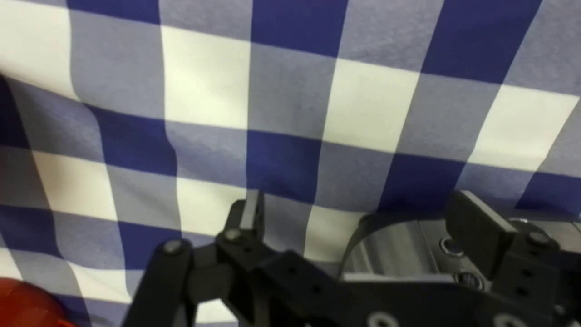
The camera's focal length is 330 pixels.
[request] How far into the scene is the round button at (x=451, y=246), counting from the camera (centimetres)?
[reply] 16.3 cm, roughly.
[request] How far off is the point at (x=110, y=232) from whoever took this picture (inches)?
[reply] About 8.8 in.
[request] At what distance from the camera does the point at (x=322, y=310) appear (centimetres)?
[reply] About 7.8 cm.
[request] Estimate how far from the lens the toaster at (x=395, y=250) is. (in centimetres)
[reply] The camera is 17.0 cm from the toaster at (x=395, y=250).
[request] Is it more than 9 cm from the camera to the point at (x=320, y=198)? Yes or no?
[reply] yes
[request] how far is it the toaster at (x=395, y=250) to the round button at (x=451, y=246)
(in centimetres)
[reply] I get 2.6 cm.
